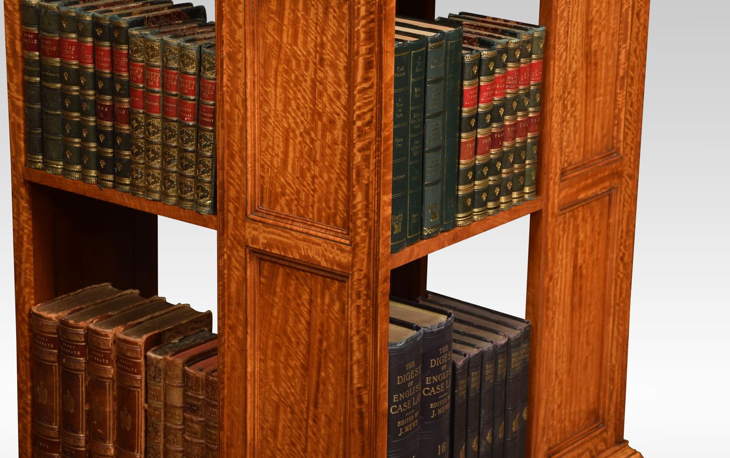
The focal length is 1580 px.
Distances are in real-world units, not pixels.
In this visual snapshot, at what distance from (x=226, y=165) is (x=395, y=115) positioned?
0.40 m

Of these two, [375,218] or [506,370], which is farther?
[506,370]

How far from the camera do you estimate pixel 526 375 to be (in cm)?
386

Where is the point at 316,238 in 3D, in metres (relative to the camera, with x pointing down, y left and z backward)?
(0.02, 0.10, -3.26)

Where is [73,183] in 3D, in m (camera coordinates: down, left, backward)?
(-0.11, 0.68, -3.70)

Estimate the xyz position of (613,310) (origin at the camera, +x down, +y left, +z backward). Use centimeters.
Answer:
(21, -65, -412)

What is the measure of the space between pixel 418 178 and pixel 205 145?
47cm

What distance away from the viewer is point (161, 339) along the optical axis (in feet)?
12.4

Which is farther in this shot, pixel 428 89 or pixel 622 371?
pixel 622 371

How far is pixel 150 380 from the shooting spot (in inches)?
147

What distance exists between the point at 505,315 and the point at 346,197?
0.83 m

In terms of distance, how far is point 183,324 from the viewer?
3.85 metres

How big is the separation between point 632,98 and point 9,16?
1539 millimetres

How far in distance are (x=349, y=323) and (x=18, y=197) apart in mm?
1019

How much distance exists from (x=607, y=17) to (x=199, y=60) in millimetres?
1047

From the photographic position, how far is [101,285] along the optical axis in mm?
4043

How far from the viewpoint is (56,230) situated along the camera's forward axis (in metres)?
3.90

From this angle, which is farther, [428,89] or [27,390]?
[27,390]

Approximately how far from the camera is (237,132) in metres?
3.32

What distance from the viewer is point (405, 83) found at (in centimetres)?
321

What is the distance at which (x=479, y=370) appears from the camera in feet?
12.2
